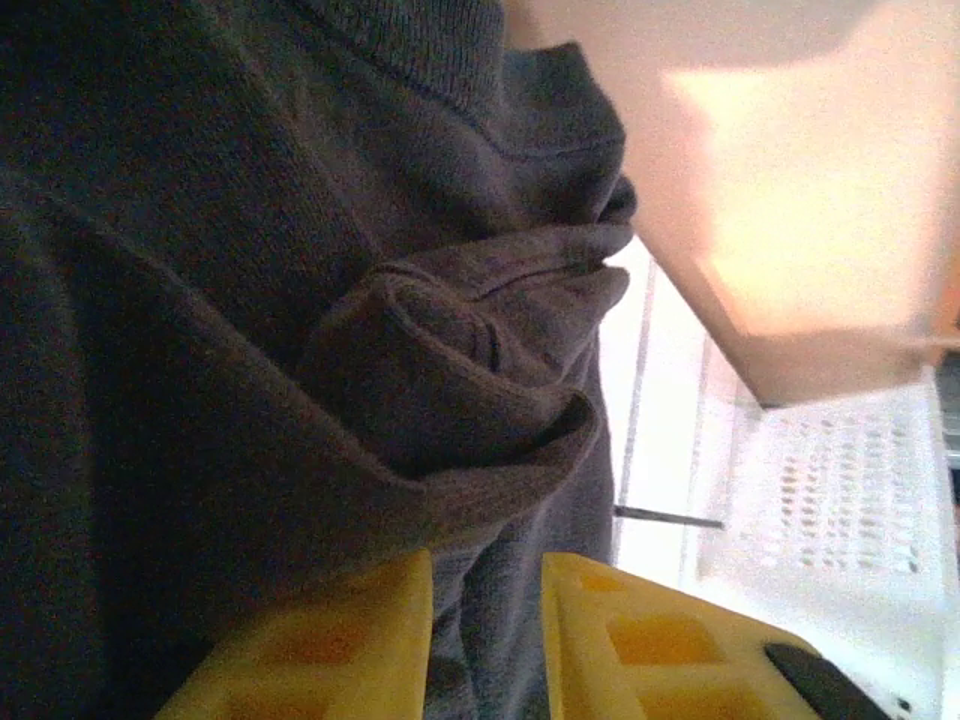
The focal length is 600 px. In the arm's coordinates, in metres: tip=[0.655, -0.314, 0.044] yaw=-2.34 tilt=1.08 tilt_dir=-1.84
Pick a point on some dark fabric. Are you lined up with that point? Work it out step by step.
Dark fabric: at (308, 233)
Going straight down, the gripper lands at: (374, 553)
Offset right in the picture ≈ -0.017 m
Offset up in the picture ≈ 0.055 m
Picture right, in the arm's axes = (cos(yaw), sin(yaw)) = (cos(-2.34), sin(-2.34)) = (-0.696, -0.718)
Picture up, in the arm's axes = (-sin(yaw), cos(yaw)) = (0.718, -0.696)
Move = offset right × picture right + offset up × picture up = -0.017 × (-0.696, -0.718) + 0.055 × (0.718, -0.696) = (0.051, -0.026) m
New position = tip + move = (0.655, -0.314) + (0.051, -0.026) = (0.706, -0.340) m
Length of the move = √(0.051² + (-0.026)²) = 0.057 m
Lined up (within 0.02 m)? 0.057 ≥ 0.02, so no
